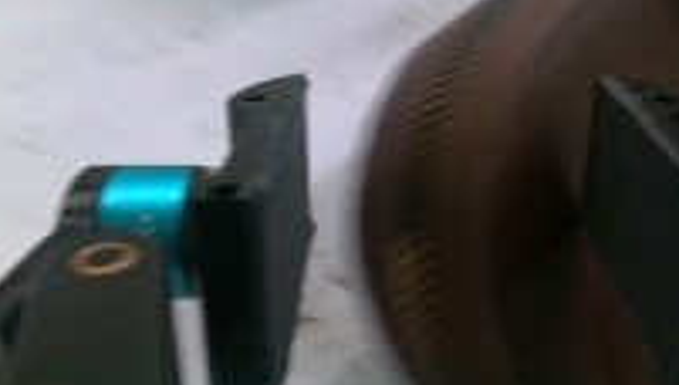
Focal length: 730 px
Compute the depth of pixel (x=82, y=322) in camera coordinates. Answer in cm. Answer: 6.6 centimeters.
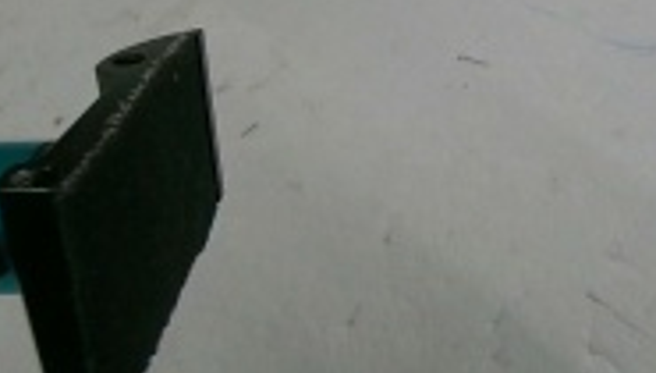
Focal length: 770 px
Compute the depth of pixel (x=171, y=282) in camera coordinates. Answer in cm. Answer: 10.2 centimeters.
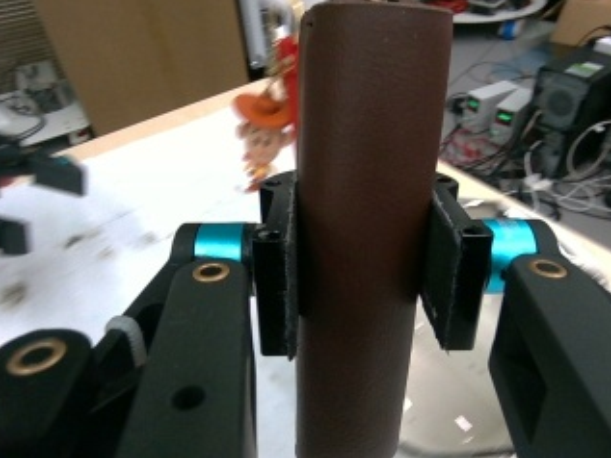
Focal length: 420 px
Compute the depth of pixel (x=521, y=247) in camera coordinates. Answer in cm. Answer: 8.5 centimeters.
